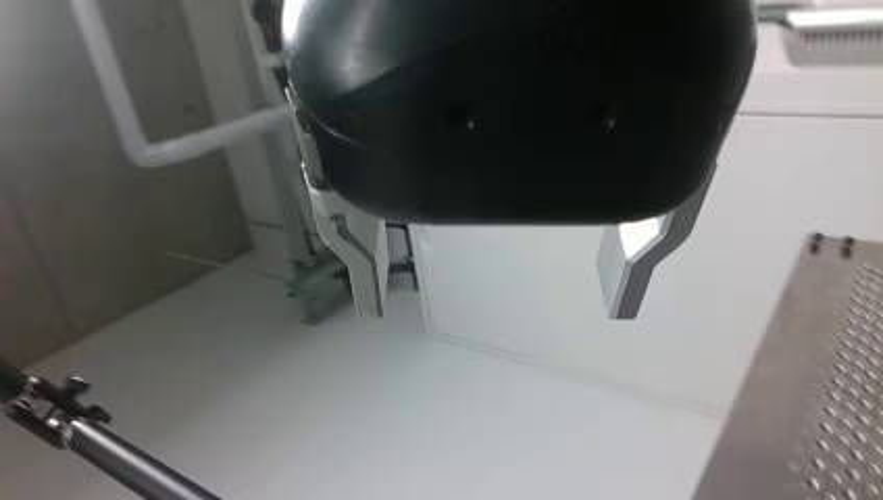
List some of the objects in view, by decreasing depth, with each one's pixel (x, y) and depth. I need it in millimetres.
white pipe: [119, 88]; 1395 mm
white cabinet: [792, 169]; 1133 mm
black metal rod: [13, 382]; 584 mm
black metal rod: [140, 473]; 532 mm
perforated metal plate: [806, 417]; 465 mm

